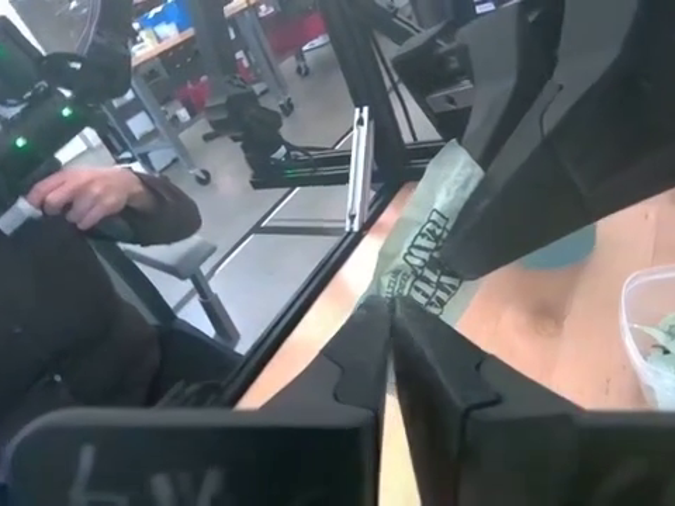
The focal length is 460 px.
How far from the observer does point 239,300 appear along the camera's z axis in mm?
2287

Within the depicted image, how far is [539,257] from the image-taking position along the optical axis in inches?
15.02

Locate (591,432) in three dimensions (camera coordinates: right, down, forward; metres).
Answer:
(0.020, 0.014, 0.035)

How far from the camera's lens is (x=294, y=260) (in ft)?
7.861

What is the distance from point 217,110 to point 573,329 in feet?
1.914

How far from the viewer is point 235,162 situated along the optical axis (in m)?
4.223

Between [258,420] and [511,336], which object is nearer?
[258,420]

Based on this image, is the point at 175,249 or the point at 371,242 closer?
the point at 371,242

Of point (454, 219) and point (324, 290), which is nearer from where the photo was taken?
point (454, 219)

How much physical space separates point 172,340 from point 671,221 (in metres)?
0.817

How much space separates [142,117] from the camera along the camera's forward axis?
4141mm

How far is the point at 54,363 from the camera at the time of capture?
63.7 centimetres

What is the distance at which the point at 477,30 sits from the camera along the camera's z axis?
0.501 ft

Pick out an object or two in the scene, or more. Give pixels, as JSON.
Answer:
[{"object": "dark sleeve", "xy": [166, 214]}]

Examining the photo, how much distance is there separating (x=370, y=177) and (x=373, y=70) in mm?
127

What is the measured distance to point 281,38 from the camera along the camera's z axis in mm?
5423

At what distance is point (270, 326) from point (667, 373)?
34.0cm

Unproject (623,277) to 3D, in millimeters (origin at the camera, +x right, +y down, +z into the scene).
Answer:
(221, 19, 347)
